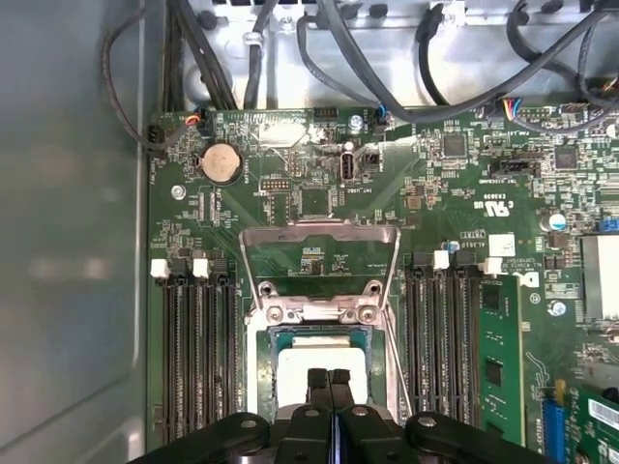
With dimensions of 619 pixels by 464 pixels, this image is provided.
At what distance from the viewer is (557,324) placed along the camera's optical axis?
0.194 metres

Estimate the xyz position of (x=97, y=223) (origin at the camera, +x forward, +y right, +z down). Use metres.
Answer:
(0.161, -0.089, -0.005)

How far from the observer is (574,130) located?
199 millimetres

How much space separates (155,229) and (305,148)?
90 millimetres

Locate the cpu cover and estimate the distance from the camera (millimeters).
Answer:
(319, 233), 198 millimeters

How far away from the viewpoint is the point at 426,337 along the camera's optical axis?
19.3cm

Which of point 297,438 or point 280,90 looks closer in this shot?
point 297,438

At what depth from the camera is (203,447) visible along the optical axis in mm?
93

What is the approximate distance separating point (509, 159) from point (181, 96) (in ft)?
0.604

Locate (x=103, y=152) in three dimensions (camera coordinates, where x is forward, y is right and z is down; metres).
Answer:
(0.167, -0.089, -0.037)

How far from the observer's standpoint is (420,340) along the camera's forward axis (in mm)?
193

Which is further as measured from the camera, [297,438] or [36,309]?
[36,309]

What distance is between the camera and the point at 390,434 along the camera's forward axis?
9.8cm

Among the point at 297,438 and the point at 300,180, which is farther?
the point at 300,180

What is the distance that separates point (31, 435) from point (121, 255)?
0.264 feet

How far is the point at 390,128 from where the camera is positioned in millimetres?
203

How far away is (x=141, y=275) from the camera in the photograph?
0.643 ft

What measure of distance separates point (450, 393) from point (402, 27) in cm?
20.2
